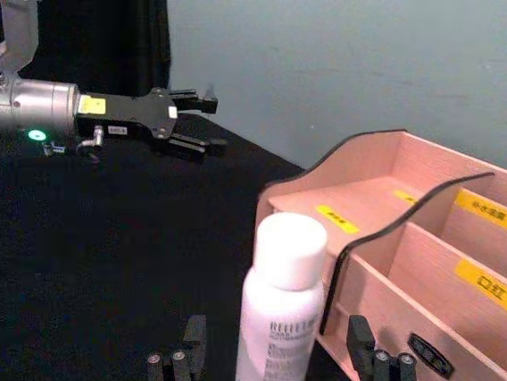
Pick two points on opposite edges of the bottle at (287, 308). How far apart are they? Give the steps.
Actual span ≈ 4.2 cm
Edges: (242, 305), (322, 311)
Apparent span = √((322 - 242)² + (311 - 305)²) = 80 px
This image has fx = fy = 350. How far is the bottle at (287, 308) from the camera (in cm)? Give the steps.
Depth = focal length · actual span / apparent span = 350 · 4.2 / 80 = 18.4 cm
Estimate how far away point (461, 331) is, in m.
0.251
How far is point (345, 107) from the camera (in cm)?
53.6
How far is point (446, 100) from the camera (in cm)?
41.7
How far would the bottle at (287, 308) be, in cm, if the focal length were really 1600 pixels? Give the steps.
Depth = focal length · actual span / apparent span = 1600 · 4.2 / 80 = 84.0 cm
